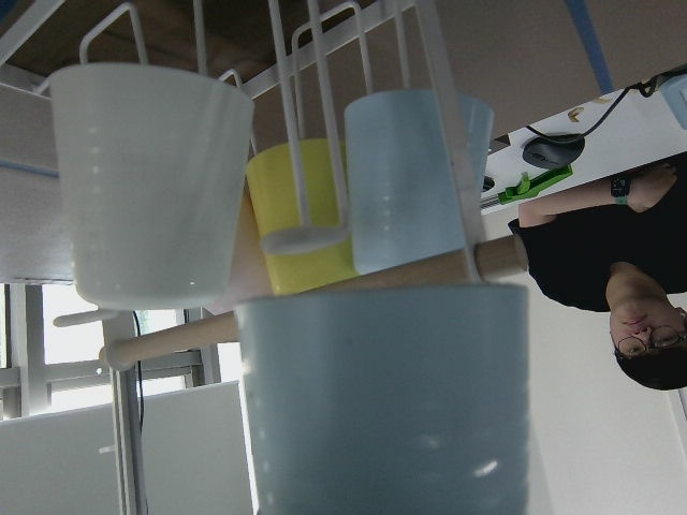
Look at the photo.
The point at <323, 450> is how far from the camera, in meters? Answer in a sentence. The image puts the point at <323, 450> at a depth of 0.079 metres.
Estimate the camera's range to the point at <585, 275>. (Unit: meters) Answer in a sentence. In camera coordinates, the point at <585, 275> has a depth of 1.289 metres.
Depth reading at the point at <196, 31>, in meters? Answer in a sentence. In this image, the depth of the point at <196, 31> is roughly 0.216 metres.
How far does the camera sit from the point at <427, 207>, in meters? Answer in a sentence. The distance between the lens and the point at <427, 207> is 0.221 metres.
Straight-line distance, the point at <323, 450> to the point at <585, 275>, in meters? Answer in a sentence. The estimated distance from the point at <585, 275> to the point at <323, 450> is 1.364 metres.
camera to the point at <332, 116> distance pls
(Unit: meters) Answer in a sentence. Judging by eye, the point at <332, 116> is 0.168 metres from the camera.
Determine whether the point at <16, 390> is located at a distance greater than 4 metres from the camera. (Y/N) N
